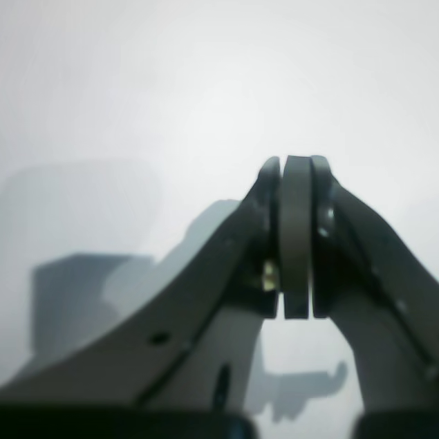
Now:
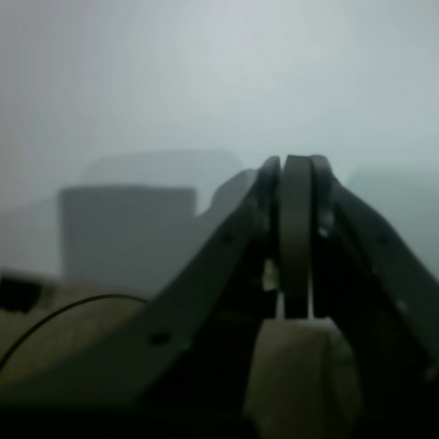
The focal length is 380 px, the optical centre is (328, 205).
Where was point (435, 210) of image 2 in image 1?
out of view
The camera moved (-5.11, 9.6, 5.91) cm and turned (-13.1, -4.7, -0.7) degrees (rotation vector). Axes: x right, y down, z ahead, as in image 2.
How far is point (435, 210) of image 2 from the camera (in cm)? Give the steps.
Same point in image 1: out of view, so can't triangulate
Depth ≈ 16.2 cm
